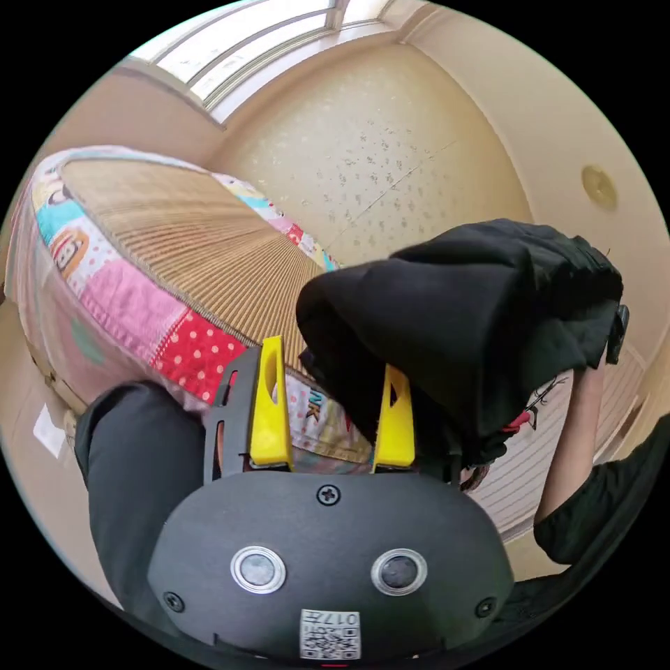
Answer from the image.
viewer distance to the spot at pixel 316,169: 1.34 m.
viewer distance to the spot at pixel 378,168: 1.36 m.
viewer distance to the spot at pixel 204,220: 0.39 m.
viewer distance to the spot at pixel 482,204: 1.47 m.
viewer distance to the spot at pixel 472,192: 1.42 m.
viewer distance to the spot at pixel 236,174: 1.27 m.
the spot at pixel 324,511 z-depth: 0.04 m.
